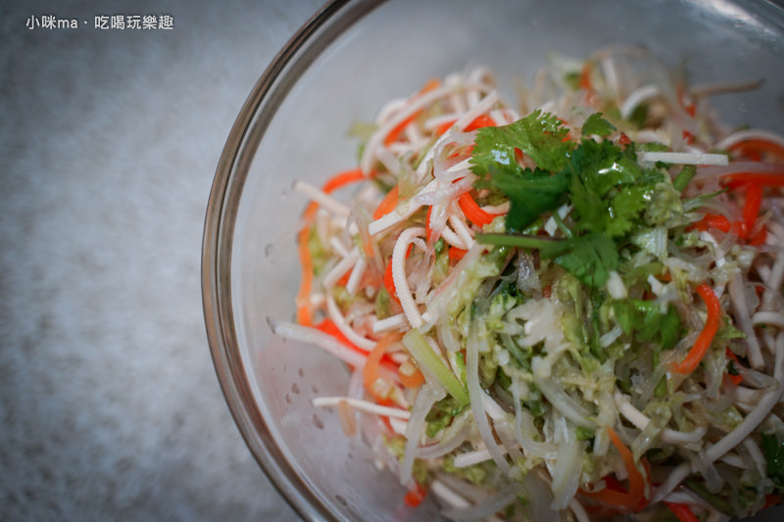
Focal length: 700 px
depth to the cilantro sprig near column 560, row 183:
18.0 centimetres
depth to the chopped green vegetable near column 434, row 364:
19.2 centimetres
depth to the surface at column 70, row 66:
27.3 centimetres
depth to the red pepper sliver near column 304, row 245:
23.4 centimetres
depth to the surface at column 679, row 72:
24.8 centimetres
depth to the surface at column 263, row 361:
21.4 centimetres
